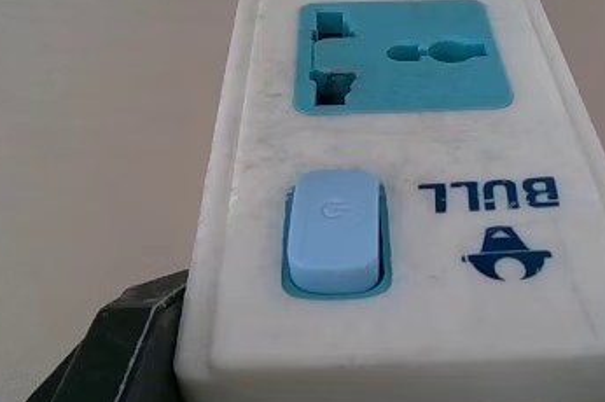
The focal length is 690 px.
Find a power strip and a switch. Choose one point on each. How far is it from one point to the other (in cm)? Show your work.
Power strip: at (425, 294), depth ≈ 7.7 cm
Switch: at (333, 250), depth ≈ 7.8 cm
Offset in the image plane ≈ 1.1 cm
Depth offset = 7.8 - 7.7 = 0.1 cm
Total distance = sqrt(offset in the image plane^2 + depth offset^2) = sqrt(1.1^2 + 0.1^2) = 1.1 cm
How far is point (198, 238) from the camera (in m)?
0.086
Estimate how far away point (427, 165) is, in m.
0.092
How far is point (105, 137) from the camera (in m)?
0.159
